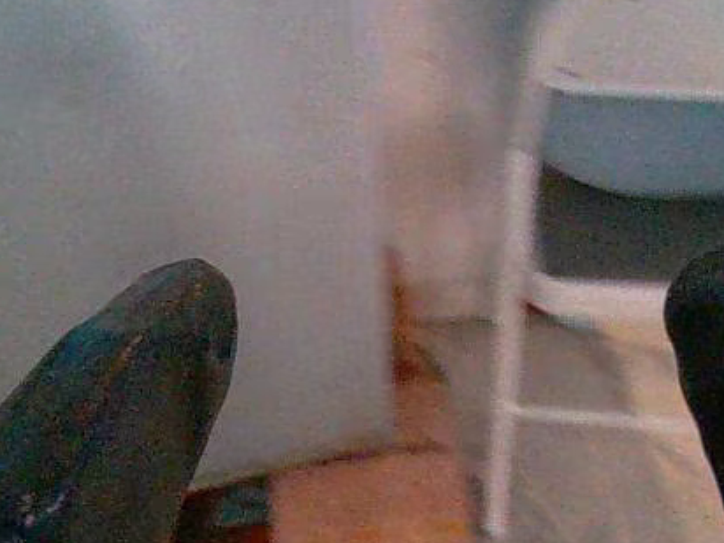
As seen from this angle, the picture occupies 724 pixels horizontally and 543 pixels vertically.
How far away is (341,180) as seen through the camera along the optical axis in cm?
54.3

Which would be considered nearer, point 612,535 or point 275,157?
point 275,157

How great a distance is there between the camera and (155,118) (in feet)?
1.583

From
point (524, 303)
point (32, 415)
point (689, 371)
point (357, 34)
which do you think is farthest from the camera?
point (524, 303)

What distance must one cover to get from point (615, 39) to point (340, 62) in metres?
0.212

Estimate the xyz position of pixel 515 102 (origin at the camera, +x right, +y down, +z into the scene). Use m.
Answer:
(0.134, -0.147, 0.615)

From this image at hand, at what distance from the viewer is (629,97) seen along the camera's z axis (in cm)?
57.7

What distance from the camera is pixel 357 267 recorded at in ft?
1.956

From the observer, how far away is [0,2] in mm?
421

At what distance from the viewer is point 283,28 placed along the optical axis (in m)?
0.464

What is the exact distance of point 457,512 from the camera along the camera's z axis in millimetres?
721

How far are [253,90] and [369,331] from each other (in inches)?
9.96

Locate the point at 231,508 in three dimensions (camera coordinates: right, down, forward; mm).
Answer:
(-164, 299, 909)

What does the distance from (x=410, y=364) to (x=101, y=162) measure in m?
0.461

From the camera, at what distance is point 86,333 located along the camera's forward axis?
0.080 m

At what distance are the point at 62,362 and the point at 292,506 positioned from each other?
2.283 ft

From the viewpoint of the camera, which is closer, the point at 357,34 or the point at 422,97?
the point at 357,34

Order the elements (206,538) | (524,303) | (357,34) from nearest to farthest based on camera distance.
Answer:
(357,34)
(524,303)
(206,538)

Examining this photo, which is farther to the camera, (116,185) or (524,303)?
(524,303)

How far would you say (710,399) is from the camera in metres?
0.089

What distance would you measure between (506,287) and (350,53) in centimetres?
32.4

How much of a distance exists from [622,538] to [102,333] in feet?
3.027

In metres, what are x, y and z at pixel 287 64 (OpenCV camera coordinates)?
(-0.050, -0.139, 0.479)
